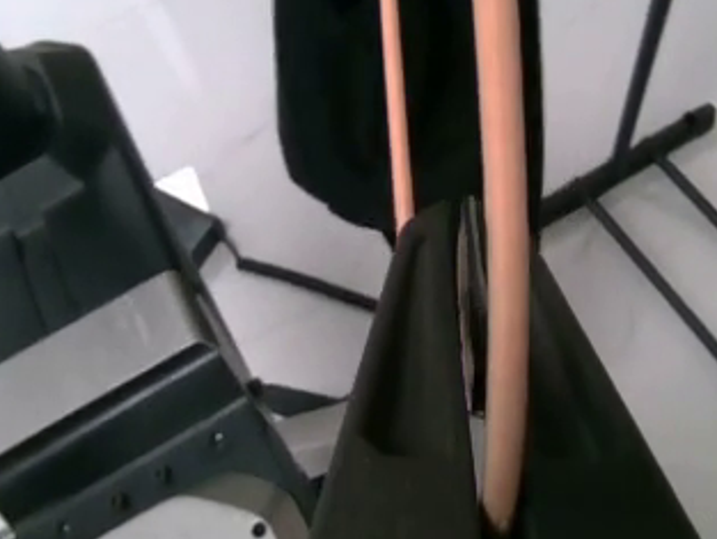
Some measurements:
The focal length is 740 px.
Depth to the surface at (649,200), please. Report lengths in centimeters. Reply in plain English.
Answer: From the viewpoint of this photo, the surface at (649,200) is 120.3 centimeters away.
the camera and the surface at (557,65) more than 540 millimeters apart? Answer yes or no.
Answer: yes
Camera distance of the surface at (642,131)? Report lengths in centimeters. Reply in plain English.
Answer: The estimated depth of the surface at (642,131) from the camera is 125.7 centimeters.
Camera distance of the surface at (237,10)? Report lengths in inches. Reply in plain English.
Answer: In camera coordinates, the surface at (237,10) has a depth of 59.7 inches.
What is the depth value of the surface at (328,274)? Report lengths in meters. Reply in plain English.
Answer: The camera sees the surface at (328,274) at a depth of 1.233 meters.
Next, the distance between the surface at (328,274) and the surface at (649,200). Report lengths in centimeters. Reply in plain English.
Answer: A string stretched from the surface at (328,274) to the surface at (649,200) would measure 54.3 centimeters.
